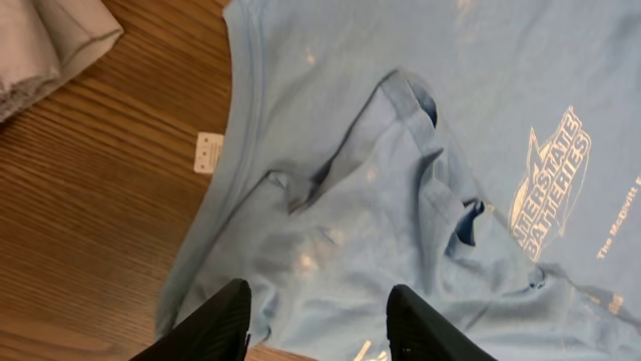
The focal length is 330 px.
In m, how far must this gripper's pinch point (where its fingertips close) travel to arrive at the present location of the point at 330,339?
0.175

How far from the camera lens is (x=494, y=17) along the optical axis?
0.736ft

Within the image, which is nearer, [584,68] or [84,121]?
[84,121]

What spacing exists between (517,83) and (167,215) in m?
0.263

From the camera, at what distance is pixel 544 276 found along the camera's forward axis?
0.266m

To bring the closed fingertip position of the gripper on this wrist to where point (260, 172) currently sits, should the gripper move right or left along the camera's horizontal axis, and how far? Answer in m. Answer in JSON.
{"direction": "left", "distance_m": 0.040}

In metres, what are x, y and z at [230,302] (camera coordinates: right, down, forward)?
(-0.021, 0.028, 0.076)

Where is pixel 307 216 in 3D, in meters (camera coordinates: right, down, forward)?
(-0.010, 0.024, 0.229)

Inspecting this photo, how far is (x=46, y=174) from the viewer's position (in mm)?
200

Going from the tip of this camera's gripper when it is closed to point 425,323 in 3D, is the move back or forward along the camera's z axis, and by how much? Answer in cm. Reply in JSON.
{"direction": "back", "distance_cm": 2.8}

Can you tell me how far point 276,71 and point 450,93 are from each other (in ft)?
0.399

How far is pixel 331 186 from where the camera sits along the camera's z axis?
0.746 ft

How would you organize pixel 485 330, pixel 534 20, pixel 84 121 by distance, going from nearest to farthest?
pixel 84 121 → pixel 534 20 → pixel 485 330

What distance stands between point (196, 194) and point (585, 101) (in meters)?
0.293

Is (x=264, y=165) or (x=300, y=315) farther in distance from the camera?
(x=300, y=315)

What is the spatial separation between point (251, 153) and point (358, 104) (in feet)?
0.258

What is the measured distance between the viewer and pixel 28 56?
0.134 metres

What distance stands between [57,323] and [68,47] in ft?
0.582

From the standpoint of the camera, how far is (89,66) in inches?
7.63

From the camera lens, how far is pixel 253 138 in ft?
0.704

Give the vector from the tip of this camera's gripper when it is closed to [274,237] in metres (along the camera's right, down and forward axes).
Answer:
(-0.032, 0.005, 0.133)

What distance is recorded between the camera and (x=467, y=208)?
0.805ft

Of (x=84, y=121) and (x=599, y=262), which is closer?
(x=84, y=121)

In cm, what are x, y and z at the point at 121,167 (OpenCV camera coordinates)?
(-12.7, -0.9, 20.6)

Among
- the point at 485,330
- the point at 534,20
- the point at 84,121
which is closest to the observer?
the point at 84,121

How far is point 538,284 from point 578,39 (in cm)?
19.1

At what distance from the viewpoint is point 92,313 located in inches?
8.59
